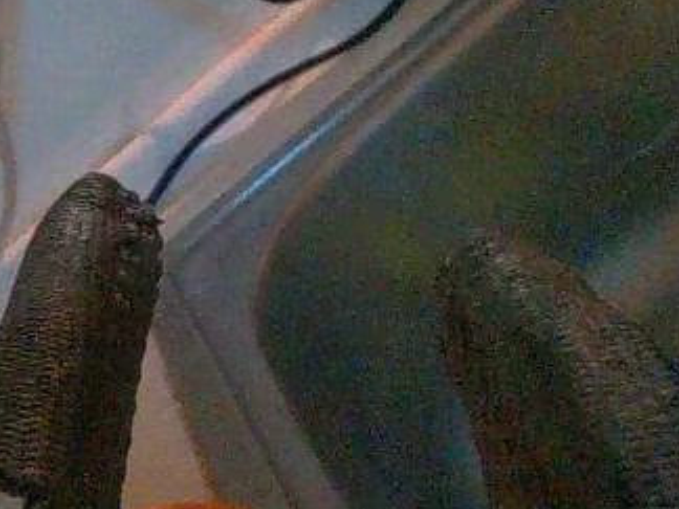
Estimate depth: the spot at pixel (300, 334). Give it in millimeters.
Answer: 356 millimeters
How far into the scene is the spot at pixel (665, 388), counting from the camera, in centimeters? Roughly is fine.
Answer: 7 centimeters
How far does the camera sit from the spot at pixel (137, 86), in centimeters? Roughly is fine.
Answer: 46 centimeters
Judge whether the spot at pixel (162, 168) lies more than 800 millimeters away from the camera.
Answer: no
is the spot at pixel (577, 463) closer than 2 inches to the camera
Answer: no
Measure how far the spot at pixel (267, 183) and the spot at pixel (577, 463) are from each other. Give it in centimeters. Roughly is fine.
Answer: 36 centimeters
